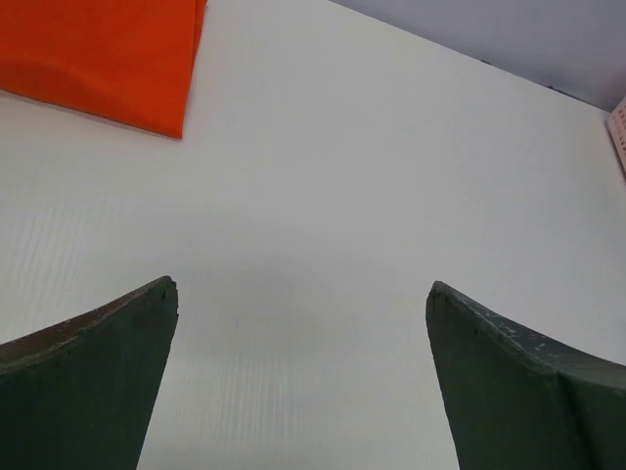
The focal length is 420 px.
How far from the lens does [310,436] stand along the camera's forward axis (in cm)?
32.8

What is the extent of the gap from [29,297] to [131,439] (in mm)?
237

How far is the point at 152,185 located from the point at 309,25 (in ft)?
0.988

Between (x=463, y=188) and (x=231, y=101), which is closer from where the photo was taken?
(x=231, y=101)

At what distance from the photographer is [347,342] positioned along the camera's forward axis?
371mm

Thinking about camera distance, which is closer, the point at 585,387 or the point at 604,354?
the point at 585,387

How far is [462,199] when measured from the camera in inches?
19.63

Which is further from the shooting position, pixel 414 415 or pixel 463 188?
pixel 463 188

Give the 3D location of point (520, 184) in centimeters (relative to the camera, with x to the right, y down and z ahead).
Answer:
(27.6, -6.7, 55.3)

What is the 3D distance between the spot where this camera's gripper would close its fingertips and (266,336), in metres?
0.211

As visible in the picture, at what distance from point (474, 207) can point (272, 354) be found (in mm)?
307

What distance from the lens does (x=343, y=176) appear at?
445 millimetres

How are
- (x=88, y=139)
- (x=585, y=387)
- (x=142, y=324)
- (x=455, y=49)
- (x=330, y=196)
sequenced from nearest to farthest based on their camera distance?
(x=585, y=387)
(x=142, y=324)
(x=88, y=139)
(x=330, y=196)
(x=455, y=49)

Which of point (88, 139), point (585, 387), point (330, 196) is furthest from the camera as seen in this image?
point (330, 196)

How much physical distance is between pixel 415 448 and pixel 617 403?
344mm

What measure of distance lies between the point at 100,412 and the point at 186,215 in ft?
0.916

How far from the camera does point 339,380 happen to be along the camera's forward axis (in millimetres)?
355

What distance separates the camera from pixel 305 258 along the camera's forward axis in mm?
389

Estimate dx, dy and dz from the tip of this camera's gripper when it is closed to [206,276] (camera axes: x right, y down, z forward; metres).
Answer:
(-0.083, 0.016, 0.200)

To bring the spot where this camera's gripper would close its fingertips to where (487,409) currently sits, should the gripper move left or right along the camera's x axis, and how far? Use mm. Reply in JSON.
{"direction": "right", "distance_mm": 44}

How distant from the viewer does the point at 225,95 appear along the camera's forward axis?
0.431 meters

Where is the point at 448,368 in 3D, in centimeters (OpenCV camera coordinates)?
(4.0, 3.9, 12.3)

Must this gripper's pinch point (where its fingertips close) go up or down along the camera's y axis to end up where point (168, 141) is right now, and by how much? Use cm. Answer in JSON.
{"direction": "up", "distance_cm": 10.4}

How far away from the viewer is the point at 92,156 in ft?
1.162

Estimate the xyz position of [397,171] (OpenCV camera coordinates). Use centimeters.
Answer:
(9.6, -7.1, 47.7)

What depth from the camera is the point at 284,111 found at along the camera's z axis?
45.2 centimetres

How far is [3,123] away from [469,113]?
52.6 centimetres
